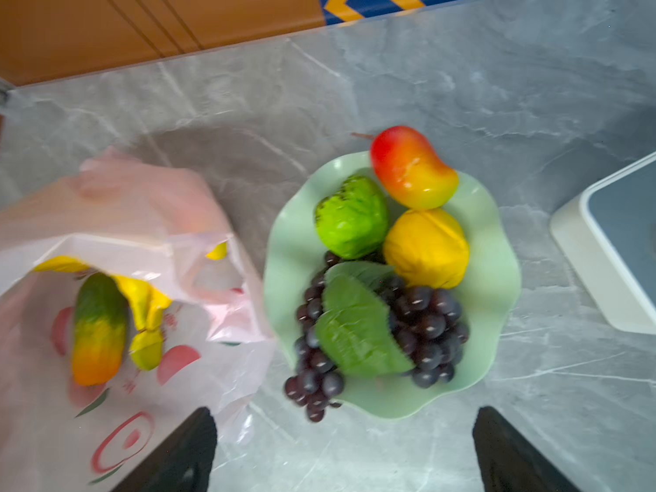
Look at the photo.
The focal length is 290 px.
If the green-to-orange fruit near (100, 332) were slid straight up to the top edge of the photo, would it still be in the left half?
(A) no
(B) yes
(B) yes

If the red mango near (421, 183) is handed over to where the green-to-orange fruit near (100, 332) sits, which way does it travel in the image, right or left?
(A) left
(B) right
(A) left

